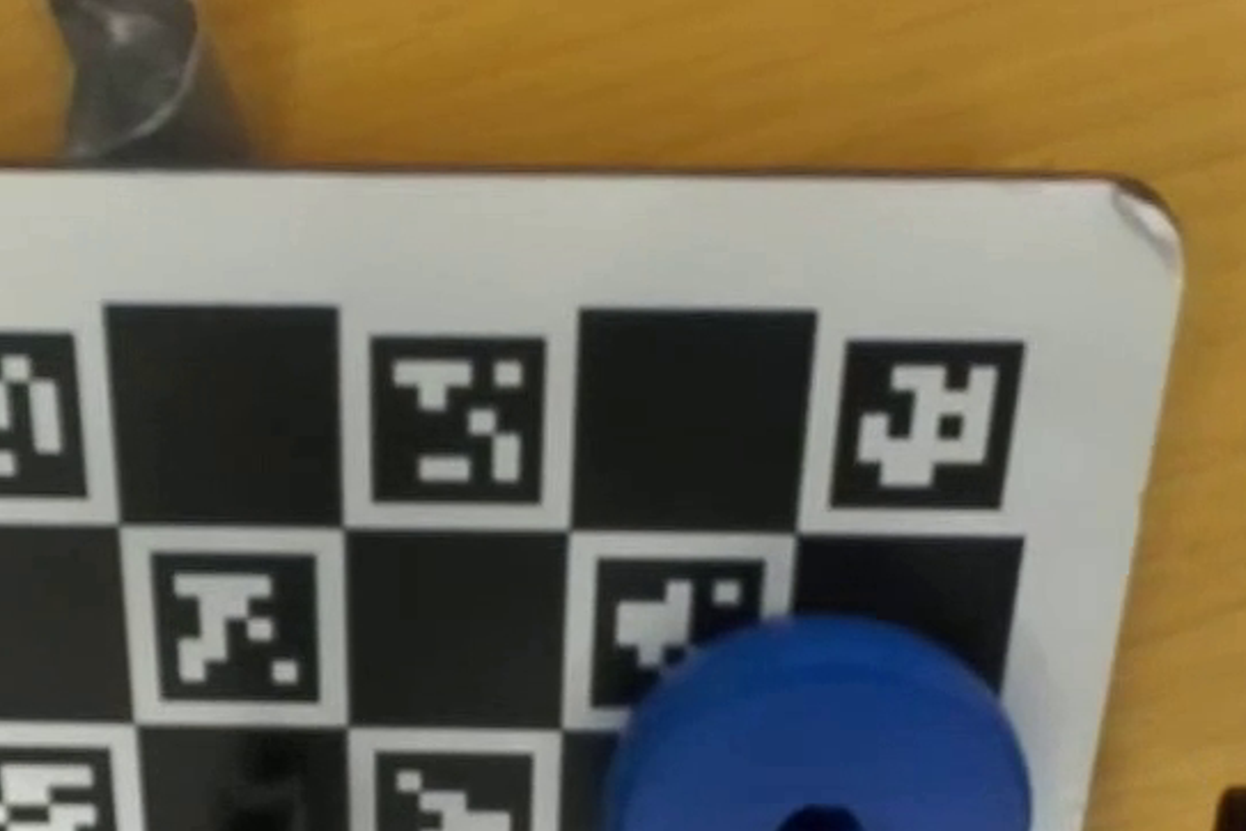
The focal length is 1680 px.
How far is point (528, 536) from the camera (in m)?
0.149
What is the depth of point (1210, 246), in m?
0.157
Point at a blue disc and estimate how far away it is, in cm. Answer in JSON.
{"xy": [818, 777], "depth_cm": 14.7}
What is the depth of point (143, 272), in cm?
14.1
